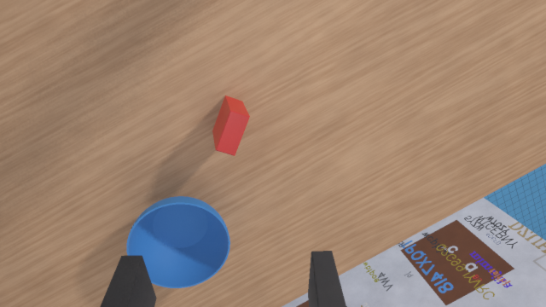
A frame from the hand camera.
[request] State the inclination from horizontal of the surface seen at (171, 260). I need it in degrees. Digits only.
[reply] 55
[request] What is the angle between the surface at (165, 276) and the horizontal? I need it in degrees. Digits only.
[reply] 77
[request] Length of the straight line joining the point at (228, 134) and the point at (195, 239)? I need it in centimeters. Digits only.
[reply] 14.4
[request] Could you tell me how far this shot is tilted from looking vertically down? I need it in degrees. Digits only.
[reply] 24
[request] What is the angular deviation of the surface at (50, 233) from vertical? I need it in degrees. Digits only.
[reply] 90
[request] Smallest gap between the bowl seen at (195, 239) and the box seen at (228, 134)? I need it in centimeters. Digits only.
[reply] 5.8
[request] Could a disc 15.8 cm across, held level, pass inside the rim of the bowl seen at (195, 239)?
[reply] no
